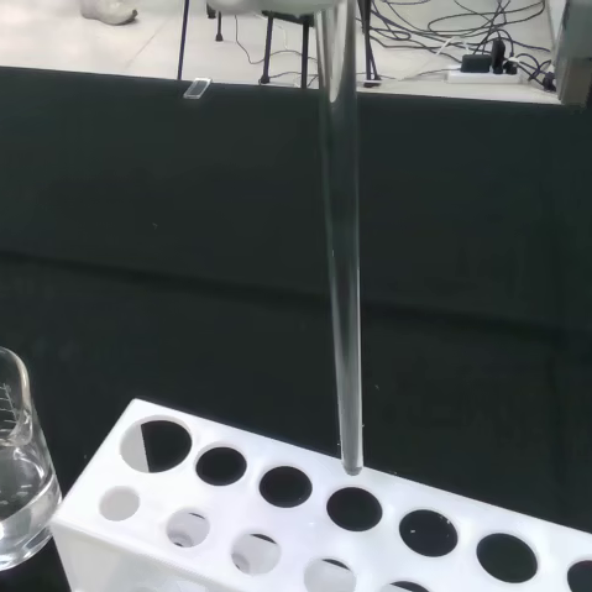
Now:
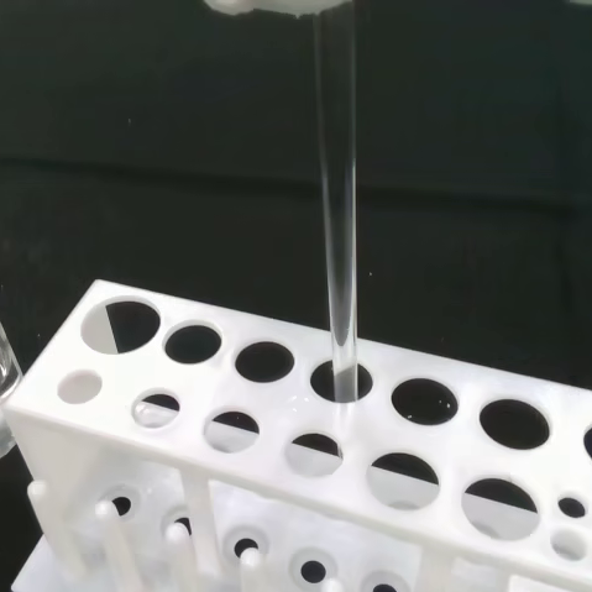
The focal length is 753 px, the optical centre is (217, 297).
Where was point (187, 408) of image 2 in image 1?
[216, 529]
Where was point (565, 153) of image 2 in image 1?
[556, 279]
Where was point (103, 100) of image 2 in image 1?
[130, 205]
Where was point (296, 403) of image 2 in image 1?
[313, 529]
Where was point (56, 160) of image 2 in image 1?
[86, 261]
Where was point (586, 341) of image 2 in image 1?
[574, 464]
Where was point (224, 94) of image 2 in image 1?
[242, 204]
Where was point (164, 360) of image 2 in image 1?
[195, 480]
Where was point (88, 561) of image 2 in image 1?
out of view
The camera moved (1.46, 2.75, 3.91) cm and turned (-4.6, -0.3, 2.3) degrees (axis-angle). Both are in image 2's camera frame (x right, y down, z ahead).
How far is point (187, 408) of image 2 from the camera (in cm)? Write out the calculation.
In image 1: (216, 529)
Lens distortion: small
Without the rotation = (216, 529) rotated by (4.6, 0.3, -2.3) degrees = (228, 464)
Parallax in y = 464 − 408 = 56 px
Pixels from centre = 464 − 297 = 167 px
Depth = (focal length × move down − pixels from centre × move ahead) / parallax = (753 × 2.75 − 167 × 3.91) / 56 = (2070.75 − 652.97) / 56 = 1417.78 / 56 = 25.3 cm
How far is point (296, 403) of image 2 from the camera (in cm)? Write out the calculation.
In image 1: (313, 529)
Lens distortion: small
Without the rotation = (313, 529) rotated by (4.6, 0.3, -2.3) degrees = (323, 460)
Parallax in y = 460 − 403 = 57 px
Pixels from centre = 460 − 297 = 163 px
Depth = (focal length × move down − pixels from centre × move ahead) / parallax = (753 × 2.75 − 163 × 3.91) / 57 = (2070.75 − 637.33) / 57 = 1433.42 / 57 = 25.1 cm
